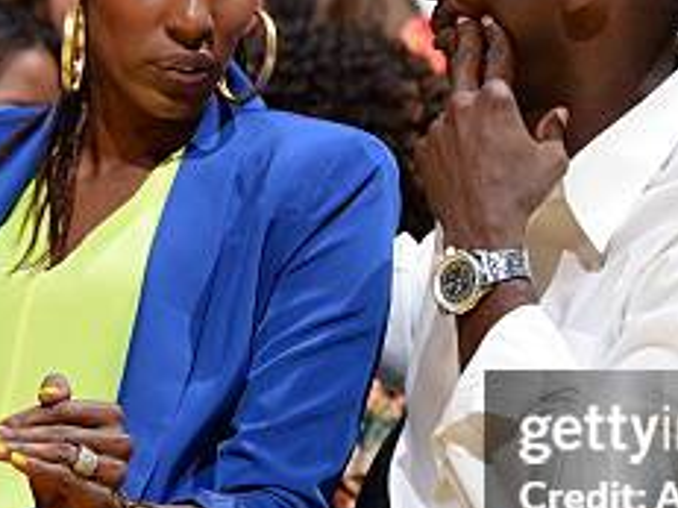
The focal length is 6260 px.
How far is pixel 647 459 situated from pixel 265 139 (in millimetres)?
839

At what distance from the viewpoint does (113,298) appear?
18.9ft

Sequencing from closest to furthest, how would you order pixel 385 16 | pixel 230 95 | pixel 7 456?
pixel 7 456 < pixel 230 95 < pixel 385 16

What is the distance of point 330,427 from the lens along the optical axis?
222 inches

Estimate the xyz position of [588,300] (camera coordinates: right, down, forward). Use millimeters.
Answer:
(221, 42, 5551)

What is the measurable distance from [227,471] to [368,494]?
487 mm

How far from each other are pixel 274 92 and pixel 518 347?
293 centimetres

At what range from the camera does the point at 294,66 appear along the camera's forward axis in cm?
811

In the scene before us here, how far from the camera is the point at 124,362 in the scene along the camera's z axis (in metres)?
5.71

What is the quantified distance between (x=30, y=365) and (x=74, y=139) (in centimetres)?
37

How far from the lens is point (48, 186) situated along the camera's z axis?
5999 millimetres

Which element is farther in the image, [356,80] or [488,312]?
[356,80]

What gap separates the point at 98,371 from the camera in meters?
5.71

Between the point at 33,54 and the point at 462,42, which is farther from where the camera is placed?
the point at 33,54

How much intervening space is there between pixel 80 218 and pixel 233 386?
1.11 ft

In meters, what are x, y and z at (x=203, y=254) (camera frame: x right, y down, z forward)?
(-0.12, 0.00, 5.76)

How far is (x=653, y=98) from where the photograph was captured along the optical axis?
18.6 ft

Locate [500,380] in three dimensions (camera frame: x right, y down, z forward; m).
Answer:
(0.13, 0.10, 5.20)

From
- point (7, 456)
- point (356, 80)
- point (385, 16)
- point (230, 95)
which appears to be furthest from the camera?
point (385, 16)

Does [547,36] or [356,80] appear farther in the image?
[356,80]

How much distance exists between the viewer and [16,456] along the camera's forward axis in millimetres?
5023

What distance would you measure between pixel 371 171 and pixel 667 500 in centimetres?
77

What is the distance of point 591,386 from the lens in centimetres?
525
